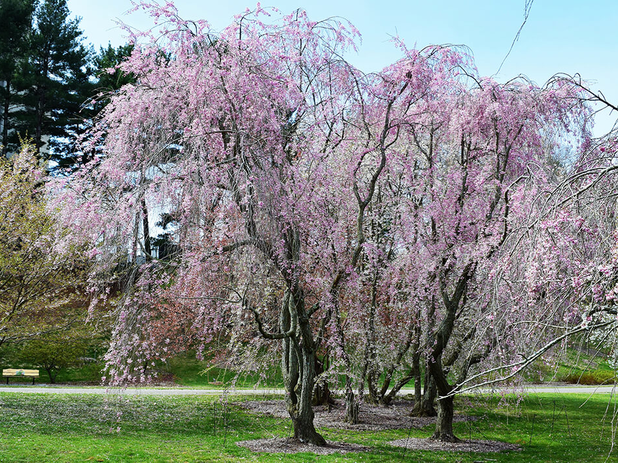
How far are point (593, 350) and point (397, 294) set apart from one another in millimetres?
7322

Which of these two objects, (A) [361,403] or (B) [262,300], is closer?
(B) [262,300]

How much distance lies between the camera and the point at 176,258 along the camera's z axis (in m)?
7.30

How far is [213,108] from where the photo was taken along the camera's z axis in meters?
6.74

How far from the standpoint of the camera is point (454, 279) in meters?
9.92

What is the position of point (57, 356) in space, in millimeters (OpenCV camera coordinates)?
(-8308, 4120, 17999)

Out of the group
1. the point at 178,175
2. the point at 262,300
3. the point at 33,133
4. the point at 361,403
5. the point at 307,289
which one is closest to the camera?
the point at 178,175

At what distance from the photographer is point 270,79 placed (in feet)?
23.0

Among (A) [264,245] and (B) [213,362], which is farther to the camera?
(B) [213,362]

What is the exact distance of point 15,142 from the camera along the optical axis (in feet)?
78.3

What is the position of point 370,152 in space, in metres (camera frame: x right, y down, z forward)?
(1.09, -1.40, 9.78)

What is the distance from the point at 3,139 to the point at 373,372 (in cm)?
1942

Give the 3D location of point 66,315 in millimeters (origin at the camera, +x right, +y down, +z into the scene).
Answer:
(-6610, 2280, 14866)

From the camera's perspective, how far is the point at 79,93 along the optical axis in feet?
79.2

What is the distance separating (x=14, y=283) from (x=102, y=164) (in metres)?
7.91

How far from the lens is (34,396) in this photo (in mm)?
13625

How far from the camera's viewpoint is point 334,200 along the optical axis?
388 inches

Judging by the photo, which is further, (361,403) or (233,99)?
(361,403)

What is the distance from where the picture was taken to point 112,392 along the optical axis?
7.78 metres

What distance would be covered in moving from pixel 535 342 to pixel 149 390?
52.8ft

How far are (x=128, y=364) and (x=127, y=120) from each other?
3.12m

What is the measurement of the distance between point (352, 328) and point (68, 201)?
5.94 meters

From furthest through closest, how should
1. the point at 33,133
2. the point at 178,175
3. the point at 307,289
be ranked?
the point at 33,133 → the point at 307,289 → the point at 178,175
